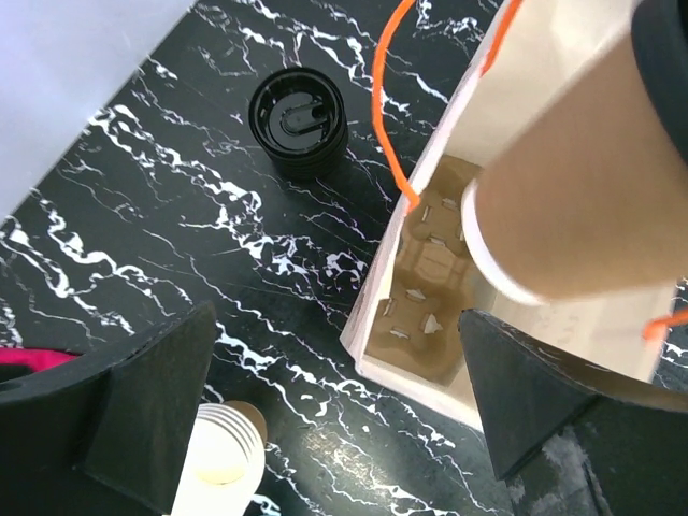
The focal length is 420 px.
1. Tell me where the brown pulp insert is, measured from the fingertips: x, y, z in cm, camera axes x right, y down, z forward.
7.2, 5.4, 27.9
2. Measured from the gripper fingertips, where does the black lid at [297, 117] sit? Use cm and the camera axes x right, y down, z forward, and give x, y, z.
-4.5, -15.9, 25.5
